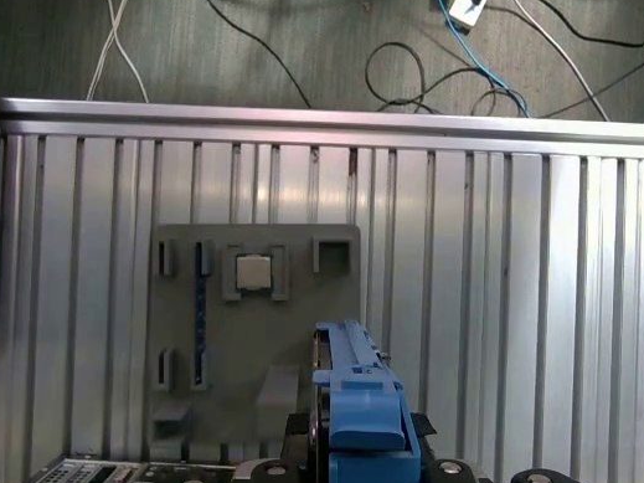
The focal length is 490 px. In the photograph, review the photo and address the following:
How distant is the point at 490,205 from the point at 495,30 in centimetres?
107.2

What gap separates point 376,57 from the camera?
4.473ft

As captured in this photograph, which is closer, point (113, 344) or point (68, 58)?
point (113, 344)

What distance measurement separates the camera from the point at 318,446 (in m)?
0.126

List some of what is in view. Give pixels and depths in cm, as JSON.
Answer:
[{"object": "small square chip", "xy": [253, 272], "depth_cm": 47.9}, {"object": "grey fixture", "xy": [300, 314], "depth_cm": 48.9}]

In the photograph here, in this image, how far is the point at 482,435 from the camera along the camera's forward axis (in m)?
0.500

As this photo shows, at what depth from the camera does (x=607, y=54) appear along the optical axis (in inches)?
54.35

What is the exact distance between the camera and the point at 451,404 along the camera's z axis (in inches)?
19.69

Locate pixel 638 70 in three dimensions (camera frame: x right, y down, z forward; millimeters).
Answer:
(894, -484, 1381)

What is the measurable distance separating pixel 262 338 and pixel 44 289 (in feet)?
0.750

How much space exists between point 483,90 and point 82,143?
115.5 centimetres

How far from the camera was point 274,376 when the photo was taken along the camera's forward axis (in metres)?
0.453

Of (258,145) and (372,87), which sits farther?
(372,87)

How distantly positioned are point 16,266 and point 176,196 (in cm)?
17.9

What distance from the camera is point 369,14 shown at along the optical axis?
136.2 centimetres

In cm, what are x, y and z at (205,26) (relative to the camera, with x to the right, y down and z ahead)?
(-32.1, -59.2, 135.6)

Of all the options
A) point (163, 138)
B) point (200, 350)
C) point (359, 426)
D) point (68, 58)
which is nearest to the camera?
point (359, 426)

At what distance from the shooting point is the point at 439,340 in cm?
50.2
